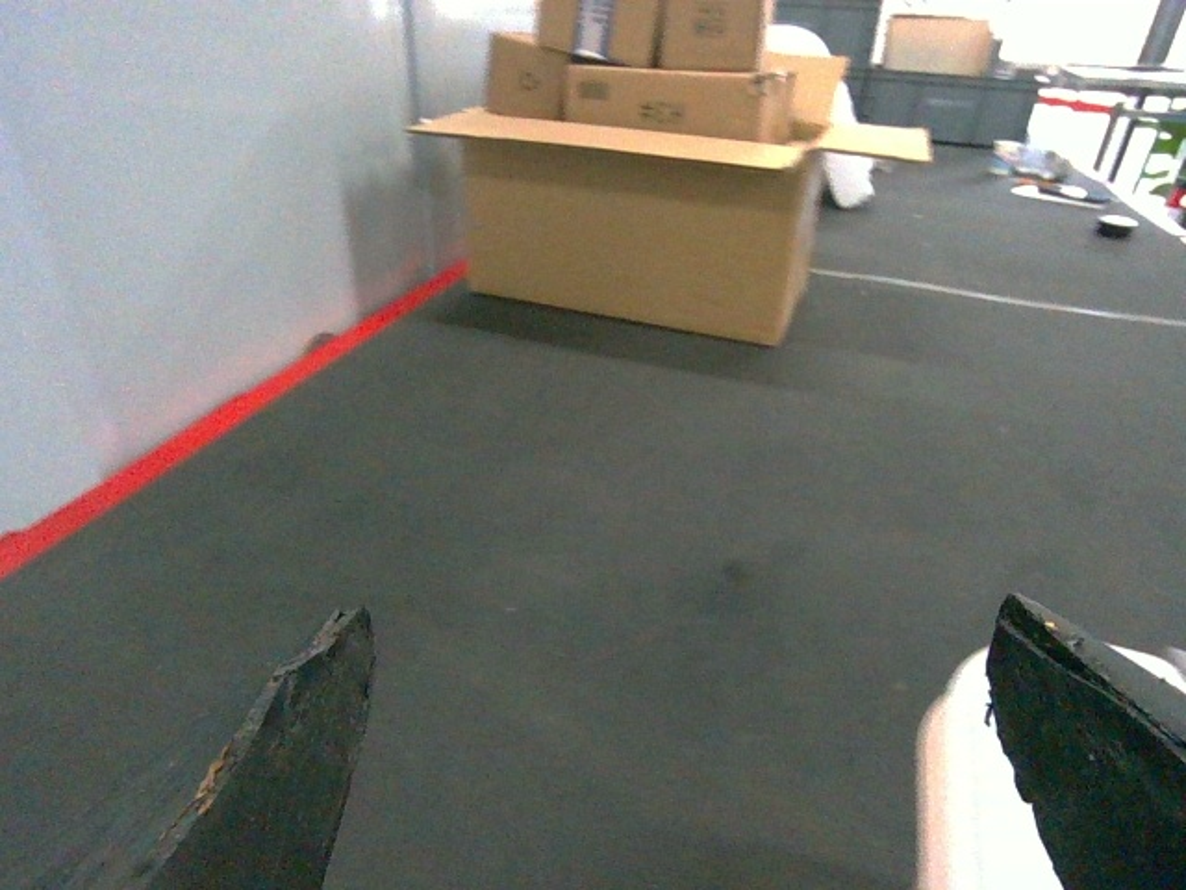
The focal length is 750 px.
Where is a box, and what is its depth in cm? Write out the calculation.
Location: (710, 36)
Endpoints: (662, 36), (764, 36)
Apparent span = 764 − 662 = 102 px
True span ≈ 12.4 cm
Distance = focal length × true span ÷ apparent span = 750 × 12.4 ÷ 102 = 91.2 cm
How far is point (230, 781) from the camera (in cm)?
6.7
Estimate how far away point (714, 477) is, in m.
0.716
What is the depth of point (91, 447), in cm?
67.4
